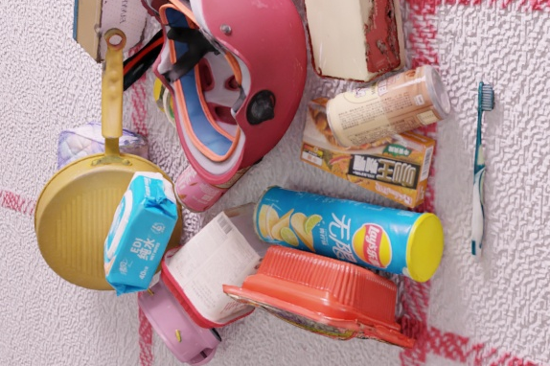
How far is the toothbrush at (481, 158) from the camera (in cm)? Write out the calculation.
Edges: (486, 83), (475, 256)
Physical span across the line of sight ≈ 17.5 cm
Span in pixels = √((486 - 475)² + (256 - 83)²) = 173 px
Focal length ≈ 880 px
Depth = focal length × physical span / span in pixels = 880 × 17.5 / 173 = 89.0 cm
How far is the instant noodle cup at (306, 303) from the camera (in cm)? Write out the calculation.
Edges: (222, 287), (413, 345)
Physical span across the line of sight ≈ 21.9 cm
Span in pixels = √((413 - 222)² + (345 - 287)²) = 200 px
Depth = focal length × physical span / span in pixels = 880 × 21.9 / 200 = 96.4 cm
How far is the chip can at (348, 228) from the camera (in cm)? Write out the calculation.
Edges: (253, 217), (443, 250)
Physical span across the line of sight ≈ 21.4 cm
Span in pixels = √((443 - 253)² + (250 - 217)²) = 193 px
Depth = focal length × physical span / span in pixels = 880 × 21.4 / 193 = 97.6 cm
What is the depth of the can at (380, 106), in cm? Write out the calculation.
Edges: (328, 125), (444, 88)
Physical span across the line of sight ≈ 12.6 cm
Span in pixels = √((444 - 328)² + (125 - 88)²) = 122 px
Depth = focal length × physical span / span in pixels = 880 × 12.6 / 122 = 90.9 cm
